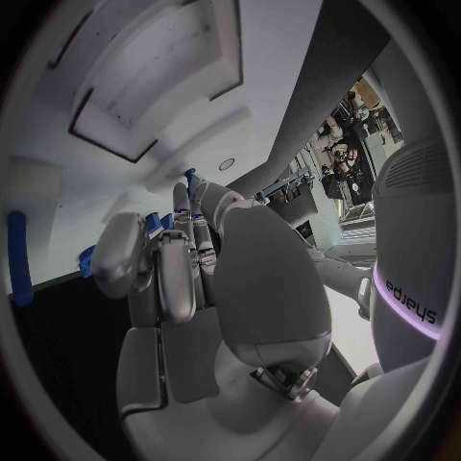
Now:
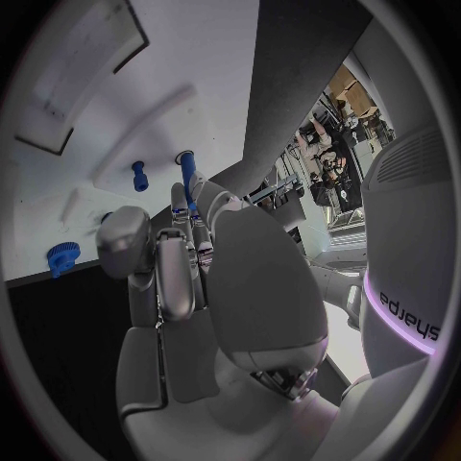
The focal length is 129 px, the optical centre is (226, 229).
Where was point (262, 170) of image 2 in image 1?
[280, 167]
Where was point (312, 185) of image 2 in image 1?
[324, 178]
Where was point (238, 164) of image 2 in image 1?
[263, 165]
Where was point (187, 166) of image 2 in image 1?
moved
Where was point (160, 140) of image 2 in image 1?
[213, 150]
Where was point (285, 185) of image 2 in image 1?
[297, 179]
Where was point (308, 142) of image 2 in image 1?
[319, 134]
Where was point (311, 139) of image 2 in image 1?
[322, 131]
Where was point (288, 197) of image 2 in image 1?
[300, 190]
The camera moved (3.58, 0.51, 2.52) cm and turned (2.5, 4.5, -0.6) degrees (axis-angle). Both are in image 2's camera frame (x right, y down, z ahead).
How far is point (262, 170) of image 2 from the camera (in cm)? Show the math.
Match in image 1: (280, 167)
Lens distortion: too large to triangulate
Depth: about 38.1 cm
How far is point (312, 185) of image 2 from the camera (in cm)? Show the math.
Match in image 1: (324, 178)
Lens distortion: too large to triangulate
Depth: about 247.0 cm
